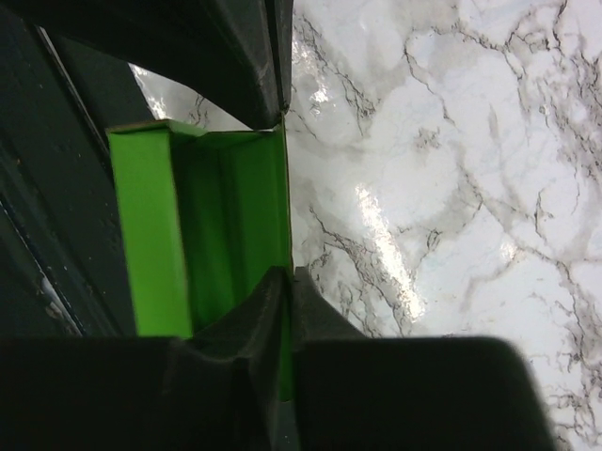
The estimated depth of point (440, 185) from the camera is 226 millimetres.
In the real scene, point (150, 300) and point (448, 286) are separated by 180 millimetres, point to point.
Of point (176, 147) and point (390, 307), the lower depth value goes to point (176, 147).
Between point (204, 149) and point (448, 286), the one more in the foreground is point (204, 149).
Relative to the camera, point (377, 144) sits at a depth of 220 millimetres.
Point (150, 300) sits 142 millimetres from the camera.
